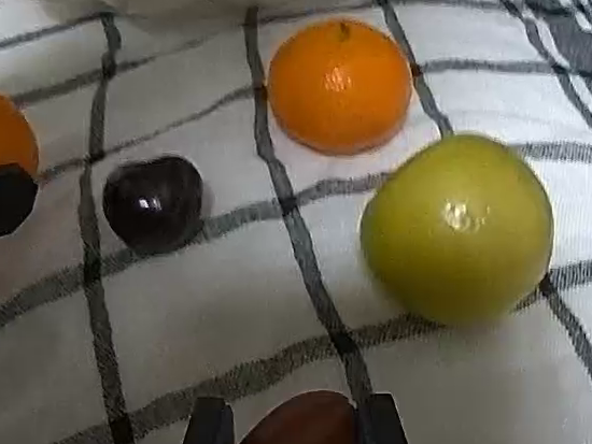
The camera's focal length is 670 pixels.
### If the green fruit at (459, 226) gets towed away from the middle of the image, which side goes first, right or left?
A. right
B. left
A. right

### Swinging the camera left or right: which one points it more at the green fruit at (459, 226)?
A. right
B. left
A. right

